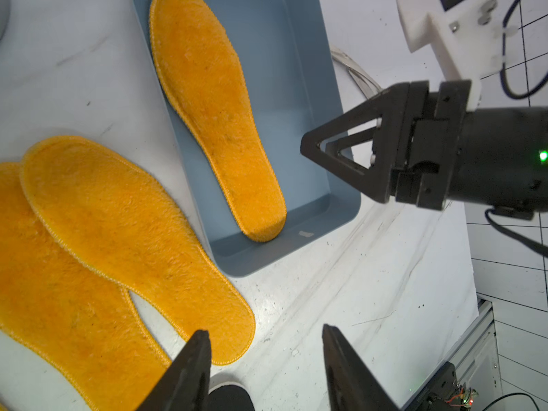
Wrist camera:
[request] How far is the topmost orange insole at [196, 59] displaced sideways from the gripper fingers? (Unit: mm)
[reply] 56 mm to the left
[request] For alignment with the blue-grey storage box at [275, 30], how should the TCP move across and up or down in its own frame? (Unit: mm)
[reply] 20 mm to the right, then 136 mm up
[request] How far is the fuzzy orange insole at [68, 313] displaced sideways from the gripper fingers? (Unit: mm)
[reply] 143 mm to the left
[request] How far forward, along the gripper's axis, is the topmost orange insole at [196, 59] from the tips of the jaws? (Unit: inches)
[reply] 7.1 in
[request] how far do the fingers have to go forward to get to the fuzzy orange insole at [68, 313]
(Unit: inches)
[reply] 2.3 in
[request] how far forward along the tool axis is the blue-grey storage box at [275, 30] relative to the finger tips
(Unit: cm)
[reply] 25.5 cm
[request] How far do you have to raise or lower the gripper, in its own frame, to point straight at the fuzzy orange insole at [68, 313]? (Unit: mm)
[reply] 57 mm down
